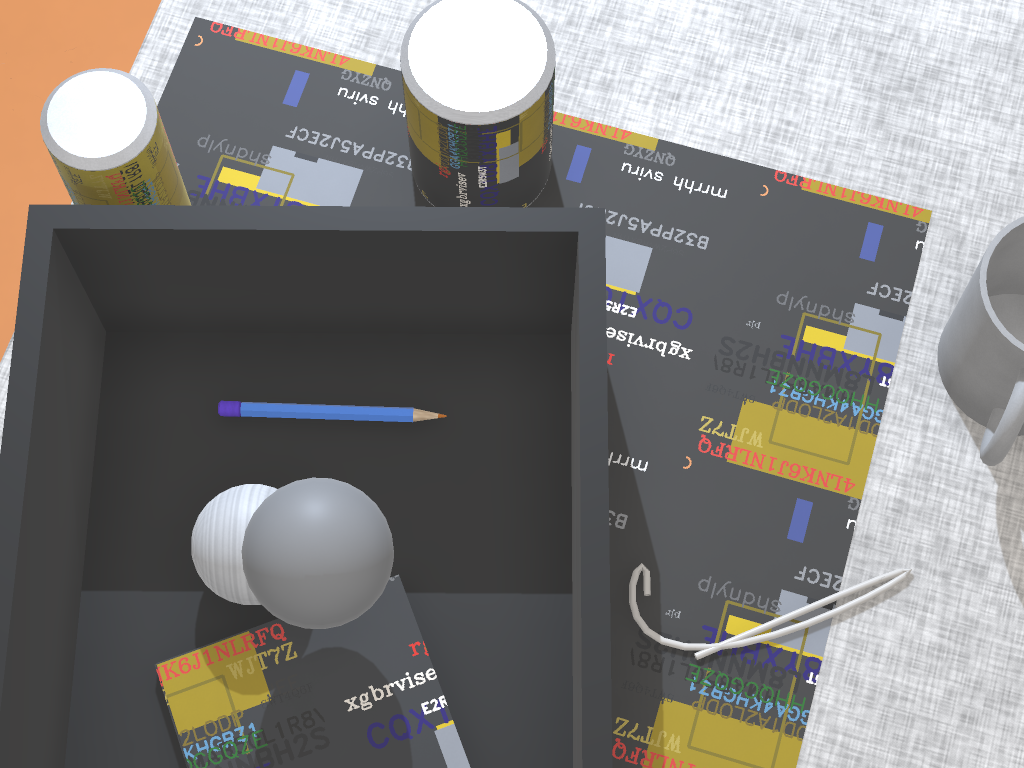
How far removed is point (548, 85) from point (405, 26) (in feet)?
0.537

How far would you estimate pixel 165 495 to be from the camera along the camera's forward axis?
0.911m

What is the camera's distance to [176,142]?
0.987 meters

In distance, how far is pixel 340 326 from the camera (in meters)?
0.935

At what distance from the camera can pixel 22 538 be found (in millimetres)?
786

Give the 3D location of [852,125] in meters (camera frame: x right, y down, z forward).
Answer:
(0.182, -0.138, 0.991)

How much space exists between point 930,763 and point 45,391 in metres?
0.439

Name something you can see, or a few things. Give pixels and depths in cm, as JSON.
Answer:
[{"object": "mug", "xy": [986, 346], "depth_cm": 86.7}]

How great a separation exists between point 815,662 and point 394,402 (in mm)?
242

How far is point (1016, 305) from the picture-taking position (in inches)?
37.31

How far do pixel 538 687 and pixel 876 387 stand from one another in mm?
230

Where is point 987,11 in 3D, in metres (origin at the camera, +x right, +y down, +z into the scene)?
(0.260, -0.204, 1.017)

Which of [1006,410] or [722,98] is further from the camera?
[722,98]

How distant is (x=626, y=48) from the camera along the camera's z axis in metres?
1.009

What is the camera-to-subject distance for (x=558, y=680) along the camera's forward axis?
0.877 metres

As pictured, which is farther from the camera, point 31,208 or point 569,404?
point 569,404

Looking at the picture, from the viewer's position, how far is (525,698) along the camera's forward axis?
2.866 ft

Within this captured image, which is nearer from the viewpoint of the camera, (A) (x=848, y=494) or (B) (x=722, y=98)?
(A) (x=848, y=494)
